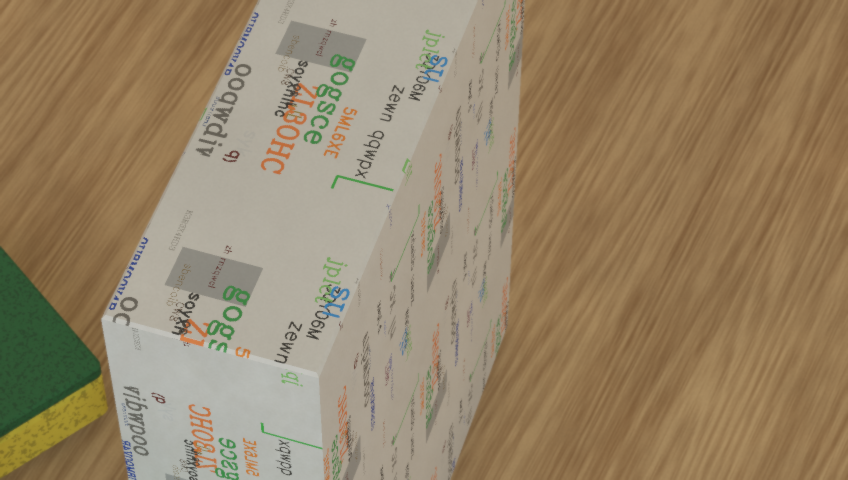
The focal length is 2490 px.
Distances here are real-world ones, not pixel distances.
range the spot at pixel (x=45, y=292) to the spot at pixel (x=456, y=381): 15 centimetres
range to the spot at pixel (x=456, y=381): 72 centimetres
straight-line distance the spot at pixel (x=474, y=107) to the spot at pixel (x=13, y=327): 19 centimetres
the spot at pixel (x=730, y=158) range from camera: 84 centimetres
